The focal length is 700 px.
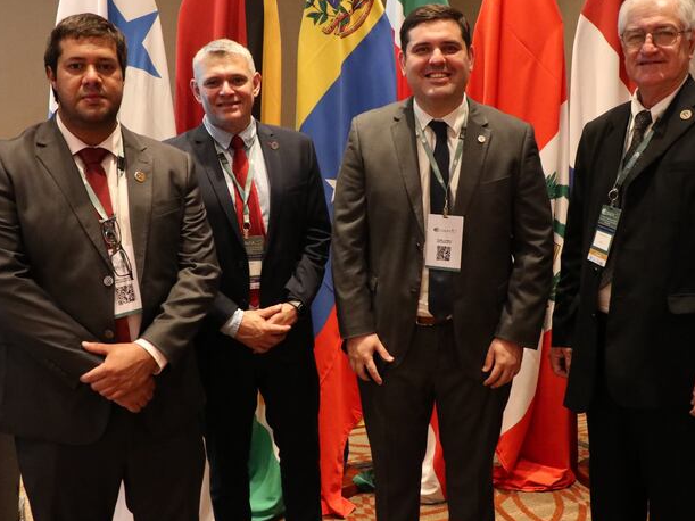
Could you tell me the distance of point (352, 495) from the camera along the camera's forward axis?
3225 mm

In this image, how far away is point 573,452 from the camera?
3.39 metres

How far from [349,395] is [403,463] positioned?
977 mm

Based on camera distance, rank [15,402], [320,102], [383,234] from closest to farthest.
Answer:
[15,402]
[383,234]
[320,102]

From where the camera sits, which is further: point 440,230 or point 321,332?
point 321,332

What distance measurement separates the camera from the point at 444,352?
202 centimetres

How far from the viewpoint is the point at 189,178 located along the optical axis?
1.91 meters

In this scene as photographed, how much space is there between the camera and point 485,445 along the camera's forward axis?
2.06 meters

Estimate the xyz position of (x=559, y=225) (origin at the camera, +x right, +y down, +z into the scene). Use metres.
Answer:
(0.95, -0.16, 3.15)

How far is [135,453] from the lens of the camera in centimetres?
181

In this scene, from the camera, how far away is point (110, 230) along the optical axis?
1.73 meters

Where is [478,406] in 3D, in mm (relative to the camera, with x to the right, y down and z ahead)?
(380, 425, 2038)

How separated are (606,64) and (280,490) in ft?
7.60

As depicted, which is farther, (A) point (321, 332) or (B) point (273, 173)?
(A) point (321, 332)

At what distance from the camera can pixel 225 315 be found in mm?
2140

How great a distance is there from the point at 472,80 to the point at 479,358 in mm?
1654

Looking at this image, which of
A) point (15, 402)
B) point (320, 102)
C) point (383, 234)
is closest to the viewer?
point (15, 402)

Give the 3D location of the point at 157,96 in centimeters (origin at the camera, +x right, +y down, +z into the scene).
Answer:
(-76, -65, 280)

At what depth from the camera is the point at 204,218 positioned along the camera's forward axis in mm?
1932

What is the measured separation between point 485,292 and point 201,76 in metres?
1.13

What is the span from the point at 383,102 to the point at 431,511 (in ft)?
5.89

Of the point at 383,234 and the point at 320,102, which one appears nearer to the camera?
the point at 383,234

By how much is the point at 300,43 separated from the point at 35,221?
169 centimetres
